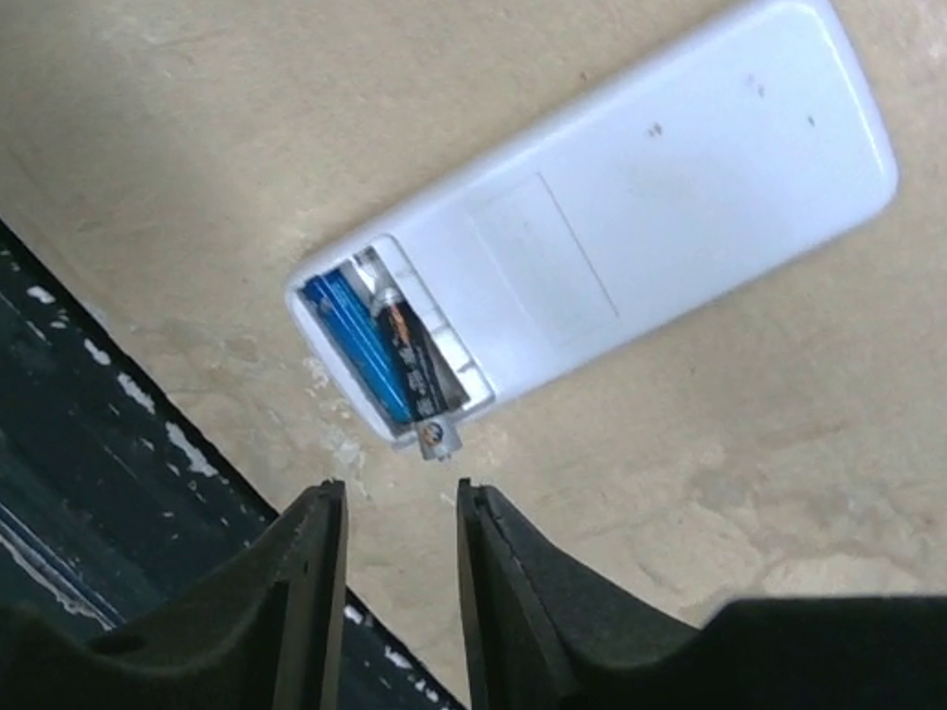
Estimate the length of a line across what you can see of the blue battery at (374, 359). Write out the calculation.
Real size ≈ 4.1 cm
Endpoints: (319, 278), (412, 415)
Size in pixels = √((412 - 319)² + (415 - 278)²) = 166 px
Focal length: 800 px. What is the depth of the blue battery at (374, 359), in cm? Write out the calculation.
Depth = focal length × real size / size in pixels = 800 × 4.1 / 166 = 19.8 cm
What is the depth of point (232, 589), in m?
0.089
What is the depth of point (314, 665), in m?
0.101
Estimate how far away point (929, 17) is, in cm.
16.9
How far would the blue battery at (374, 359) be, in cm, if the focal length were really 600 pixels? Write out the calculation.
Depth = focal length × real size / size in pixels = 600 × 4.1 / 166 = 14.8 cm
